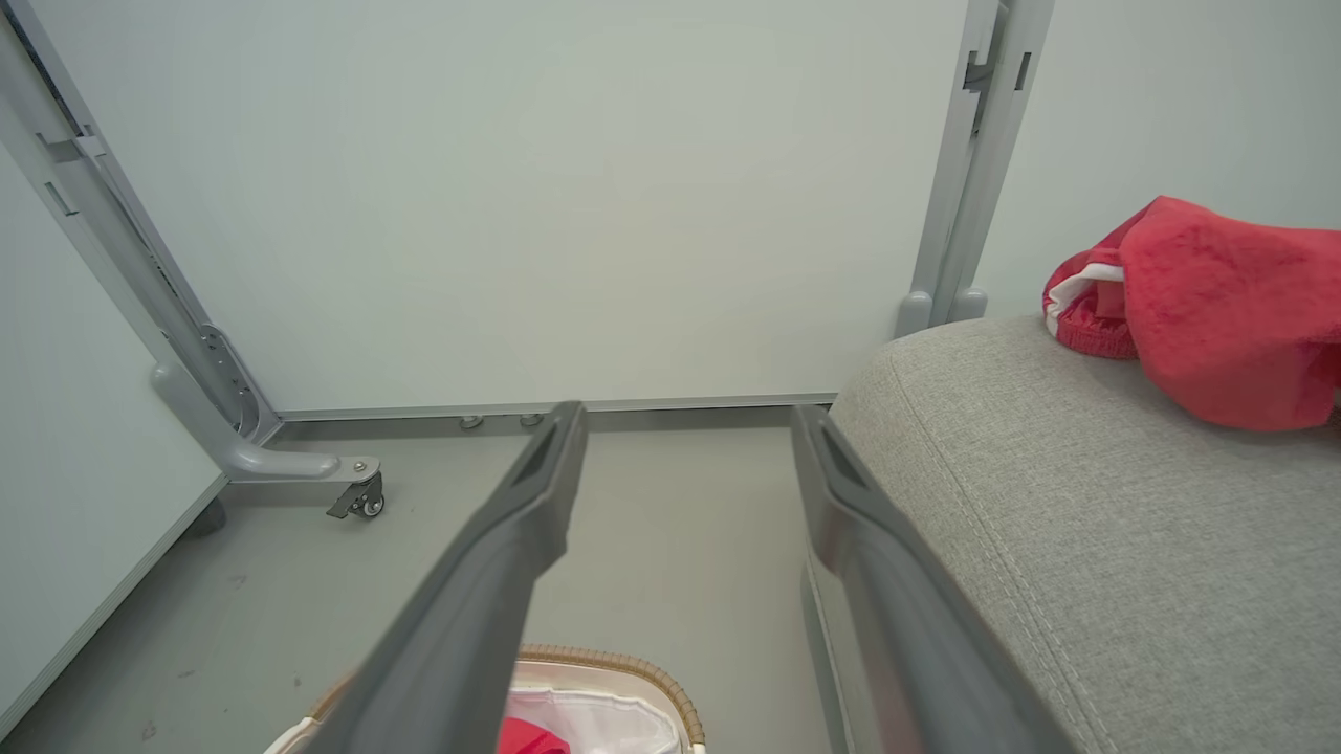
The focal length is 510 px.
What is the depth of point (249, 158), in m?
0.576
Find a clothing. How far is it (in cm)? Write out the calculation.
Position in the image: (1215, 309)
Endpoints: (1179, 404), (1216, 215)
Size in the image = √((1216 − 1179)² + (404 − 215)²) = 193 px
Real size ≈ 9.5 cm
Distance = focal length × real size ÷ size in the image = 510 × 9.5 ÷ 193 = 25.1 cm
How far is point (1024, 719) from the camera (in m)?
0.051
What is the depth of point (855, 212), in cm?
60.3
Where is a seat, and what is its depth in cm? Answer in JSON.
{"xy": [1048, 492], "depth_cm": 25.2}
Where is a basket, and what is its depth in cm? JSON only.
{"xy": [629, 666], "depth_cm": 38.5}
